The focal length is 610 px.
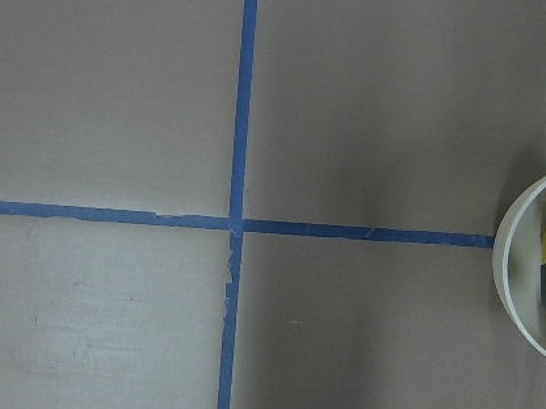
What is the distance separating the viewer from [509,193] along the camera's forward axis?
482mm

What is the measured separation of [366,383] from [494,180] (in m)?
0.189

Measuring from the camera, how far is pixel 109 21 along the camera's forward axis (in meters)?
0.459

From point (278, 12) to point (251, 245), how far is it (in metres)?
0.180

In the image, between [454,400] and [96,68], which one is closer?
[96,68]

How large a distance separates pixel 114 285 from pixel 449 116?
11.49 inches

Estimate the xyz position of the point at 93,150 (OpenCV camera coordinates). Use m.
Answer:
(-0.138, -0.042, 0.465)

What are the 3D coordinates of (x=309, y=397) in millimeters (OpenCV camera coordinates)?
(29, 155, 485)

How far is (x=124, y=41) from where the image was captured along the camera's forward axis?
461 millimetres

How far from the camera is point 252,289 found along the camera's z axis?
47.8 cm

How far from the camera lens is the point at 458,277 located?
0.485 m

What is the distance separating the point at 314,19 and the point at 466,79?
0.414 ft

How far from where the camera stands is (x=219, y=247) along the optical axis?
1.557 ft

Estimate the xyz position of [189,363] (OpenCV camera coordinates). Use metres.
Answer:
(-0.066, 0.127, 0.479)

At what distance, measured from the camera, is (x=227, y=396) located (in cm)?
48.2

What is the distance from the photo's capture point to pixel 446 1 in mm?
472

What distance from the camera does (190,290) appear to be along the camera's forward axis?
18.72 inches

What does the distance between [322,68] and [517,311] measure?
0.233 m

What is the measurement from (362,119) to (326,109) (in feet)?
0.097
